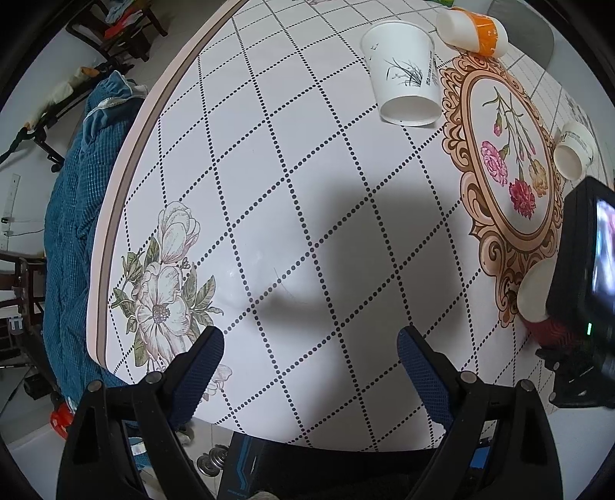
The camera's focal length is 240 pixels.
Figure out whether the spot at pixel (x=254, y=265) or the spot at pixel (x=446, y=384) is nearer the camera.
the spot at pixel (x=446, y=384)
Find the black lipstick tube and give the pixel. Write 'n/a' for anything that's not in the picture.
n/a
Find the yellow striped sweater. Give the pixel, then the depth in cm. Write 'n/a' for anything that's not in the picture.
n/a
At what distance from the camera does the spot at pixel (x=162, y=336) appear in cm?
18.2 cm
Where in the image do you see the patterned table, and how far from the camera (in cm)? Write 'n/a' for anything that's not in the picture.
(x=268, y=173), 18.0 cm
